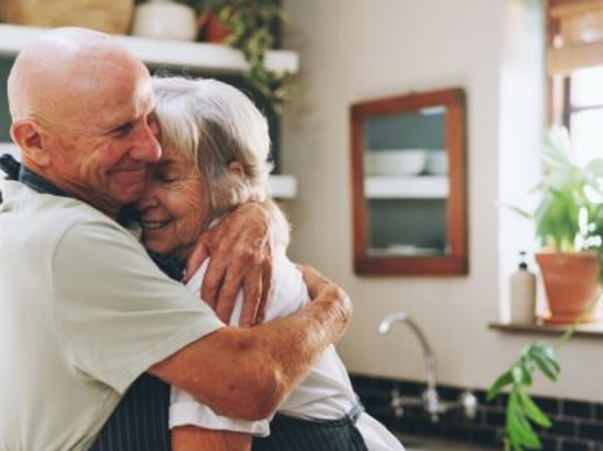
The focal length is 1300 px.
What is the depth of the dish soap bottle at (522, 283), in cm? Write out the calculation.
Opposite edges: (522, 250), (522, 325)
Physical size ≈ 22.8 cm
Size in the image = 325 - 250 = 75 px
Depth = focal length * physical size / size in the image = 1300 * 22.8 / 75 = 395.2 cm
